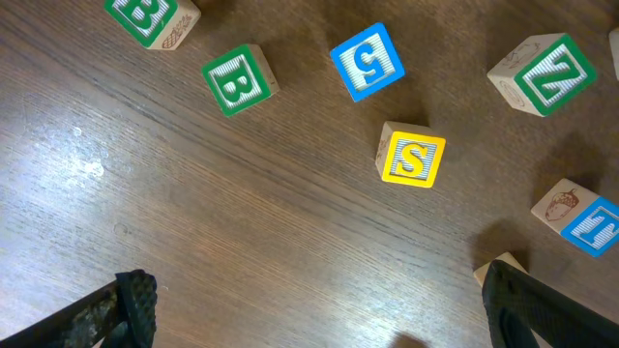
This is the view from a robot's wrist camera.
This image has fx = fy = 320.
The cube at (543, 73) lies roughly 15.8 cm from the fingertips.
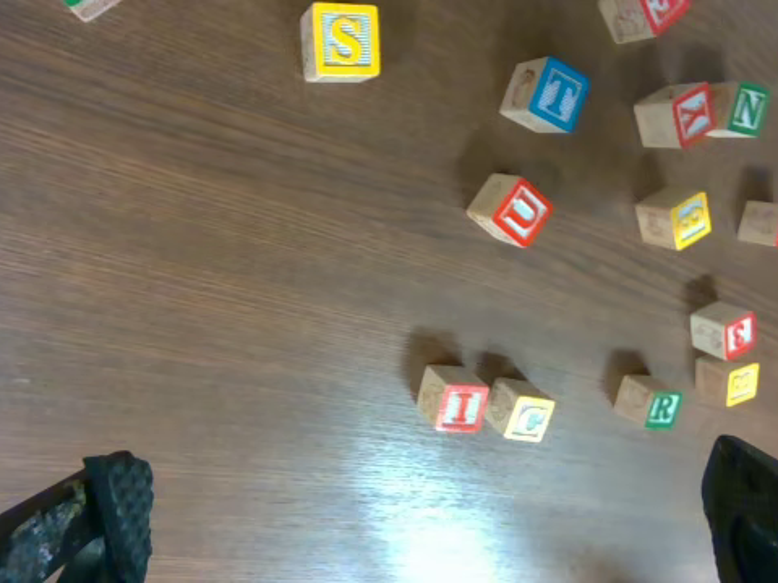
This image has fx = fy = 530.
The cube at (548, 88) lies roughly 24.5 cm from the fingertips.
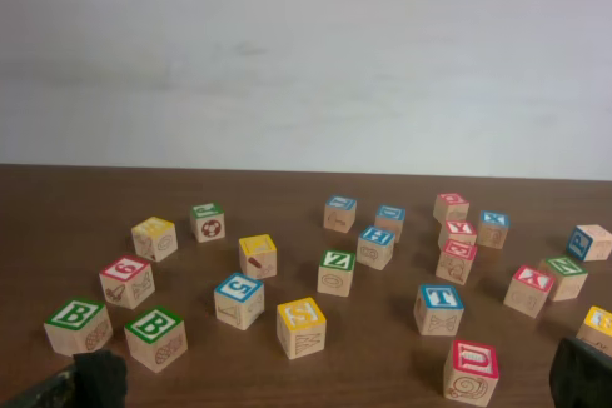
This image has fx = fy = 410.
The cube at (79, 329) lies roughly 25.7 cm from the fingertips.
